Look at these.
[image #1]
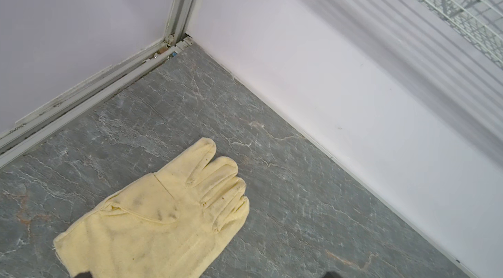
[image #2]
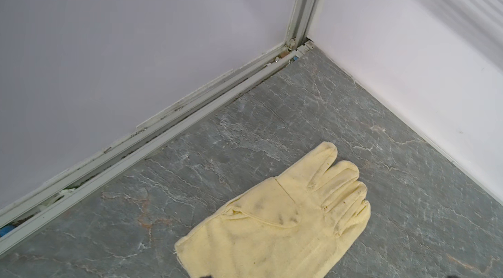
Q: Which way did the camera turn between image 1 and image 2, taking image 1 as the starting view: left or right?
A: Left
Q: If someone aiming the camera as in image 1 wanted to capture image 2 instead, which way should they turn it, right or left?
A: Left
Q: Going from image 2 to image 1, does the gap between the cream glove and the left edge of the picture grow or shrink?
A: Shrink
